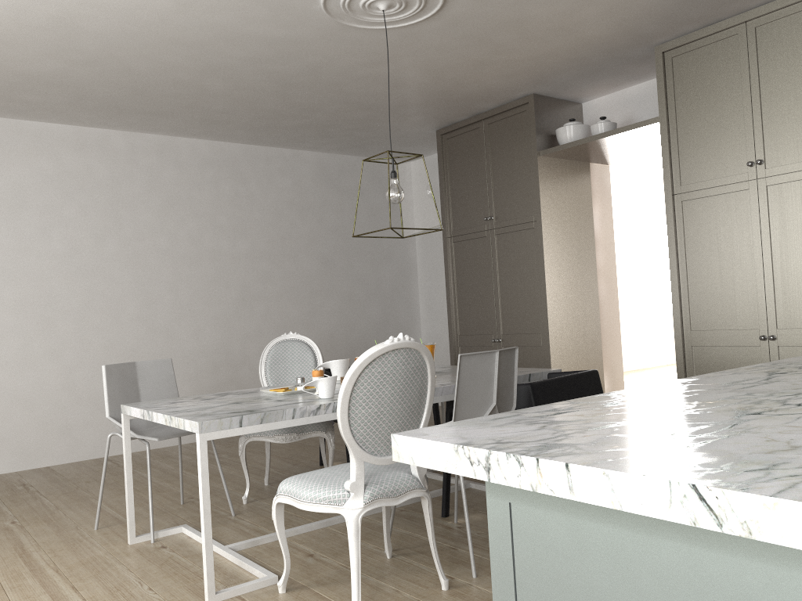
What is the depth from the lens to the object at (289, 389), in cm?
300.6
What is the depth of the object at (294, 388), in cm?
299.9
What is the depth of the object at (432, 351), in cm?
321.3
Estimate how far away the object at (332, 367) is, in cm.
342.5
